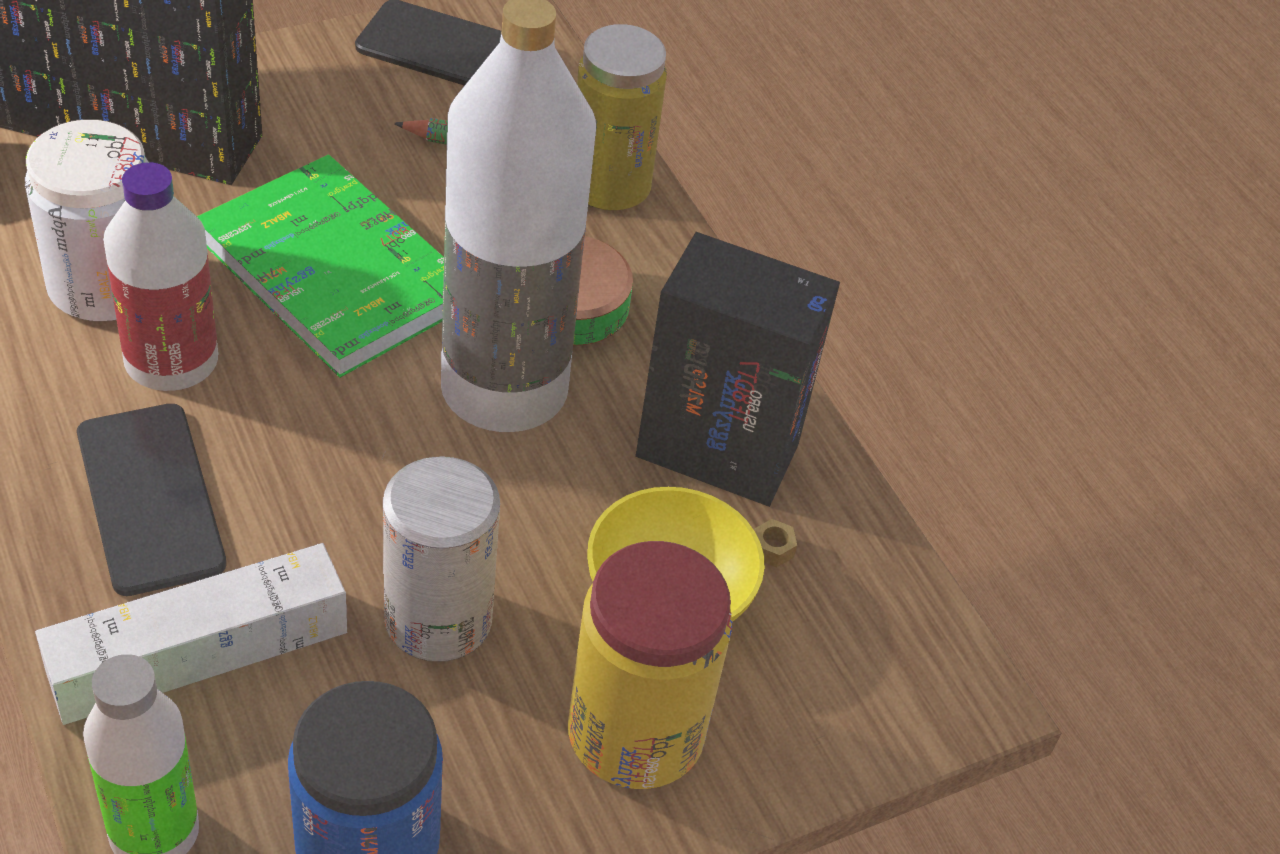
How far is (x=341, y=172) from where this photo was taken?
1.350m

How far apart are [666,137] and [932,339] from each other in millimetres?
549

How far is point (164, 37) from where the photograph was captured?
4.152 feet

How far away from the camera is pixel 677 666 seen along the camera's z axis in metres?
0.964

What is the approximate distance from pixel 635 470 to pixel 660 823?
0.862ft

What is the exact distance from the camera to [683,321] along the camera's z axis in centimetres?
111.4

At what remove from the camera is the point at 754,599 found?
115.4 cm

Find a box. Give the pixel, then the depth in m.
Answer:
[200,627], 1.047 m

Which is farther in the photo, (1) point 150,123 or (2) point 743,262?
(1) point 150,123

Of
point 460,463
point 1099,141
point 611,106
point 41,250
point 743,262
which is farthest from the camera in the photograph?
point 1099,141

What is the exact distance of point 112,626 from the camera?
1.041 metres

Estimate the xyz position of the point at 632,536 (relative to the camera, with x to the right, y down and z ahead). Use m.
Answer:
(-0.005, 0.070, 1.162)

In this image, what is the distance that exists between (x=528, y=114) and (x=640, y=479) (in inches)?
11.05

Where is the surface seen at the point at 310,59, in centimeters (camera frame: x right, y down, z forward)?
(-26.5, -29.6, 146.2)

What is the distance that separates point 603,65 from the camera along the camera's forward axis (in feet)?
4.206

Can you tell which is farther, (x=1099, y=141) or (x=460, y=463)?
(x=1099, y=141)

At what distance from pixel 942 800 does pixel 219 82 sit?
4.061 feet

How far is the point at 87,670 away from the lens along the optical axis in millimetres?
1021
